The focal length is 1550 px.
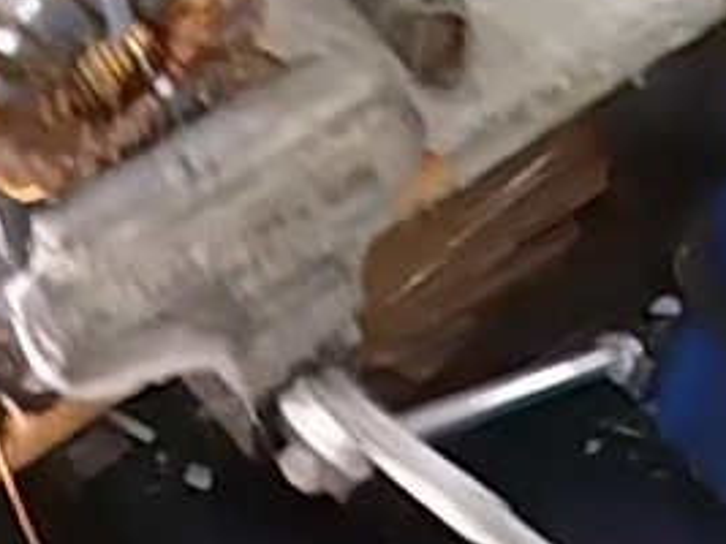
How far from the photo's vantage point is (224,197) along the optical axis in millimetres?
356

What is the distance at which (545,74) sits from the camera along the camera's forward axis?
20.97 inches

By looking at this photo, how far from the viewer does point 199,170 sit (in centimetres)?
35.8

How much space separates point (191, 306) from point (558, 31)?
0.237m

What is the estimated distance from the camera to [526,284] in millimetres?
1238

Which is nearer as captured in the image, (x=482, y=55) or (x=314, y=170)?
(x=314, y=170)

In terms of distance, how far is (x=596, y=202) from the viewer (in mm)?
1186

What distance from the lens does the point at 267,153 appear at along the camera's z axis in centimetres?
36.1

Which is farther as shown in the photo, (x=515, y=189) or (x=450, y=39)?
(x=515, y=189)

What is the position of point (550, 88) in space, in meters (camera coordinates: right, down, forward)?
(0.064, -0.063, 0.532)

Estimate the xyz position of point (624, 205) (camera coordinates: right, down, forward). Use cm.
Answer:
(19.7, -5.1, 118.2)

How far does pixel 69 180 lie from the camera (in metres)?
0.350

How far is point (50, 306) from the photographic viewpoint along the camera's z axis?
0.342 metres

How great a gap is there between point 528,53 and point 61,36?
24.8 centimetres

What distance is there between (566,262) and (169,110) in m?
0.887

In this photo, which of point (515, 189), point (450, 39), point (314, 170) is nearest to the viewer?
point (314, 170)

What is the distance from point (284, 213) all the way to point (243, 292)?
21mm

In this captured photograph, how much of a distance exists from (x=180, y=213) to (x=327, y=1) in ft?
0.687

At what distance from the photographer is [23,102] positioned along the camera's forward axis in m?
0.329

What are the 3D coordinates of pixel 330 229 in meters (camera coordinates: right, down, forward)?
(-0.008, -0.010, 0.362)

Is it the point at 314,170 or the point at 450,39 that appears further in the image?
the point at 450,39

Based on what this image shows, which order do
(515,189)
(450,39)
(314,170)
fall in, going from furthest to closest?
(515,189) → (450,39) → (314,170)

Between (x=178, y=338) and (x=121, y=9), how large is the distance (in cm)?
7.9
